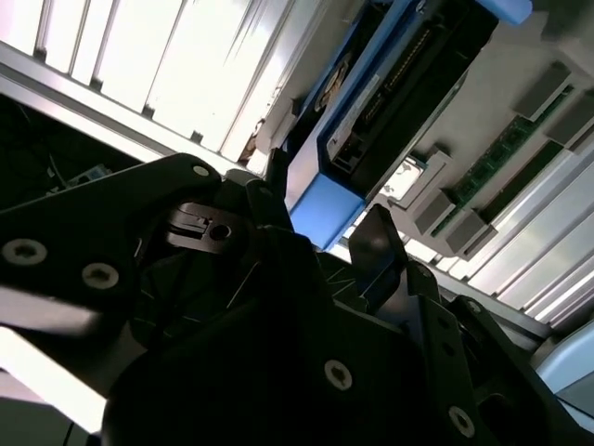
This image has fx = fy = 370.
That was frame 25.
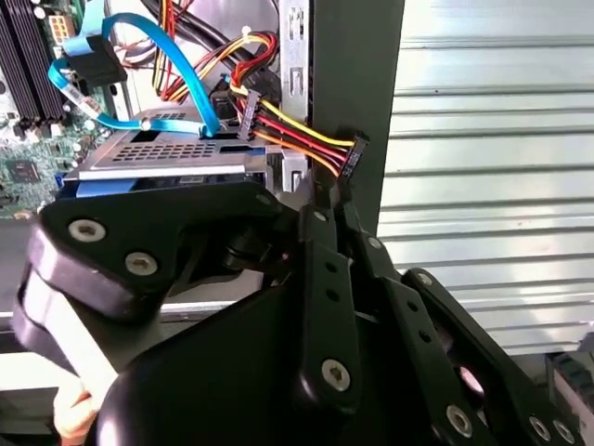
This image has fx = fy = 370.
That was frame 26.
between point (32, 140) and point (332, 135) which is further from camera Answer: point (32, 140)
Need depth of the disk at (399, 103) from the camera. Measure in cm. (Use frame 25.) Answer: 12.0 cm
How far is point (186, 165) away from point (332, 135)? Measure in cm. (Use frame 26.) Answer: 8.5 cm
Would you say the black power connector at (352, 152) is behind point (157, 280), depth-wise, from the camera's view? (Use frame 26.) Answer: yes
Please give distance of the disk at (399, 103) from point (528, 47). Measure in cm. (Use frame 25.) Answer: 19.1 cm
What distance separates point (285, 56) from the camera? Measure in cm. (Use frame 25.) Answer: 25.7 cm
